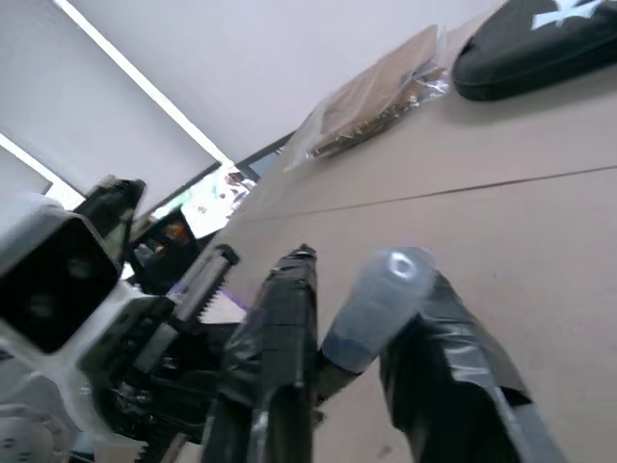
At what distance from the camera does pixel 544,55 appear? Round it. Tell me briefly. Answer: Looks like 30 centimeters.
Estimate depth: pixel 442,287. Round it. Tell me briefly. Answer: Approximately 7 centimeters.
Find the distance between pixel 356,95 and pixel 544,55. Round it. Tell me briefly. Answer: Roughly 28 centimeters.
